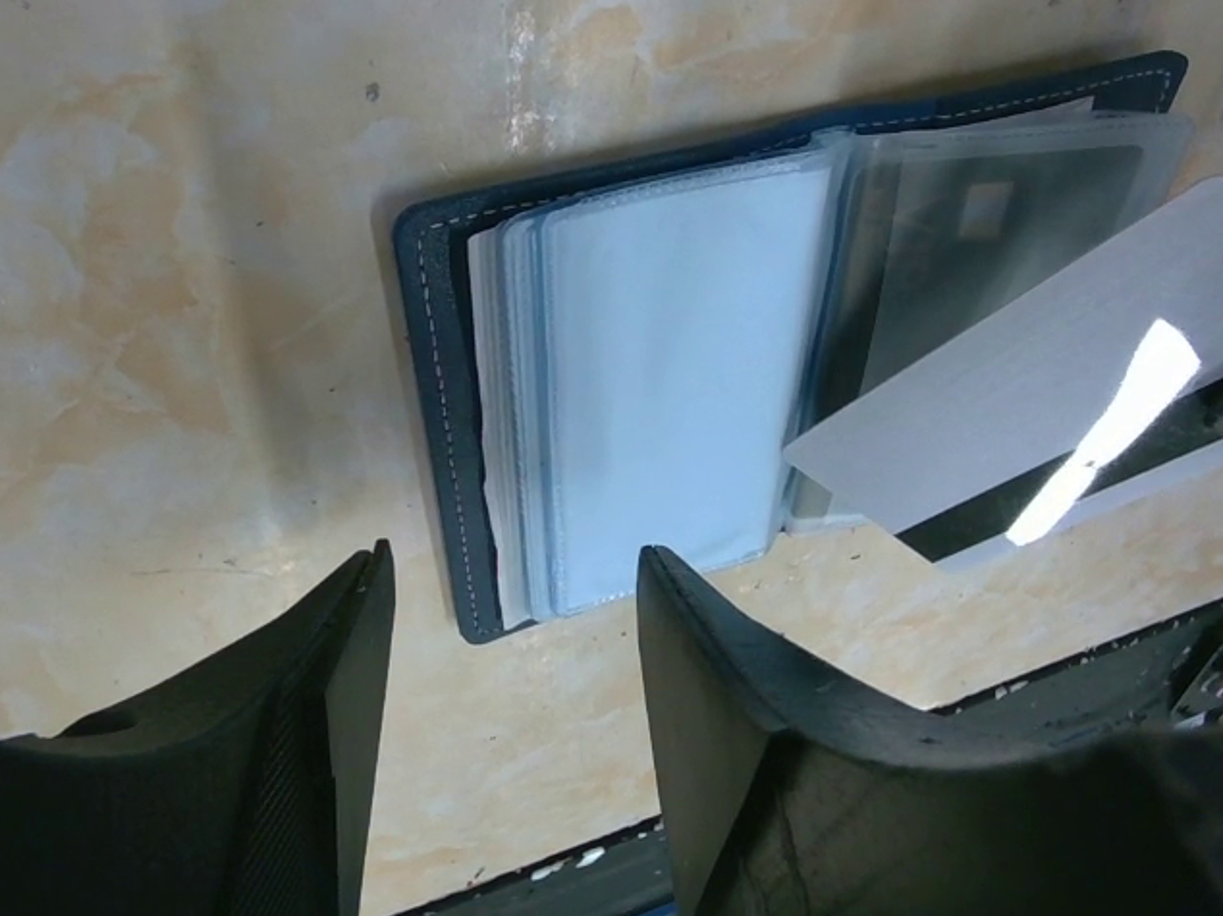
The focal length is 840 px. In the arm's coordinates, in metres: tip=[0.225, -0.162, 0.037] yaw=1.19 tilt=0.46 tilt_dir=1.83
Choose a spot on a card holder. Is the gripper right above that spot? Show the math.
Card holder: at (1133, 83)
Going straight down, the gripper lands at: (479, 510)
Error right in the picture: about 0.138 m
Error up in the picture: about 0.069 m
Picture right, in the arm's axes = (cos(yaw), sin(yaw)) = (cos(1.19), sin(1.19)) = (0.372, 0.928)
Picture up, in the arm's axes = (-sin(yaw), cos(yaw)) = (-0.928, 0.372)
Move = error right * picture right + error up * picture up = 0.138 * (0.372, 0.928) + 0.069 * (-0.928, 0.372) = (-0.013, 0.154) m
New position = tip + move = (0.225, -0.162) + (-0.013, 0.154) = (0.212, -0.008) m
Length of the move = sqrt((-0.013)^2 + 0.154^2) = 0.155 m
Lined up (within 0.02 m)? 0.155 >= 0.02, so no
